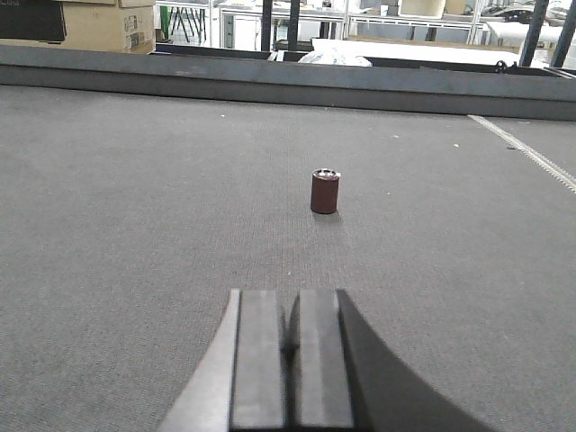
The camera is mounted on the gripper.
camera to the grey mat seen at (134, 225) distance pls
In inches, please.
16.9
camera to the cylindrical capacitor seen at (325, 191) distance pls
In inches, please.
18.4
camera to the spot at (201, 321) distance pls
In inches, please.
12.5
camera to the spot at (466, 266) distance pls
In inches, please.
15.7
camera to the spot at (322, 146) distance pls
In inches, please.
26.4
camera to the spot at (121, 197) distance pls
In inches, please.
19.0
